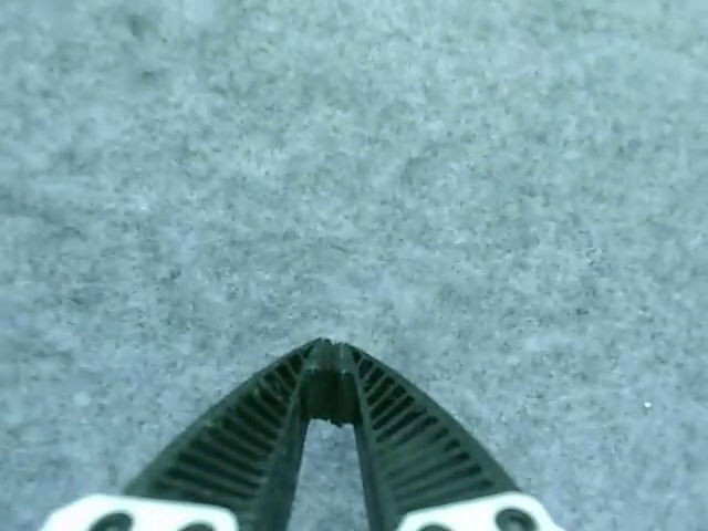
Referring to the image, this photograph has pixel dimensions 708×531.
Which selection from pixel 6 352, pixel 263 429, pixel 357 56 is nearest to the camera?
pixel 263 429

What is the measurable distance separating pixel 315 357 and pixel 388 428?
27 millimetres

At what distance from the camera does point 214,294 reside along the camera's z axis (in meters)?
0.134

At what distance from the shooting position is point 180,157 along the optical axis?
138mm

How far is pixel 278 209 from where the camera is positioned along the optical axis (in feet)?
0.457

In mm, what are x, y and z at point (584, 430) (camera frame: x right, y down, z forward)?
(61, 47, 142)

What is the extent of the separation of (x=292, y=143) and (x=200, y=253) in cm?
4.0

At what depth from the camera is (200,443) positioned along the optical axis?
0.294 ft

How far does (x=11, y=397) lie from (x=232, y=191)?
7.6cm

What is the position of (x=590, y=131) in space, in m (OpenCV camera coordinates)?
(0.069, -0.042, 0.154)

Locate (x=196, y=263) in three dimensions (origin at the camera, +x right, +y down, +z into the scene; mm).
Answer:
(-46, -1, 135)

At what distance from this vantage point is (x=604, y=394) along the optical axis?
0.471ft

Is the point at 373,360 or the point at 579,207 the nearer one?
the point at 373,360

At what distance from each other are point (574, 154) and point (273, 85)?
0.303 ft

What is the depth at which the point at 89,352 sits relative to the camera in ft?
0.422

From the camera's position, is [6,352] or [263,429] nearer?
[263,429]

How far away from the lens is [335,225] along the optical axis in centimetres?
14.1

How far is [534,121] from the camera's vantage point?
0.500ft

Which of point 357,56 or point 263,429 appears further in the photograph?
point 357,56

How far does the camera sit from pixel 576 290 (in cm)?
14.7

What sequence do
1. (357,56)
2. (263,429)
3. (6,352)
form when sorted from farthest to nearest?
(357,56)
(6,352)
(263,429)

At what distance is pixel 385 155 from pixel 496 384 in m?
0.073
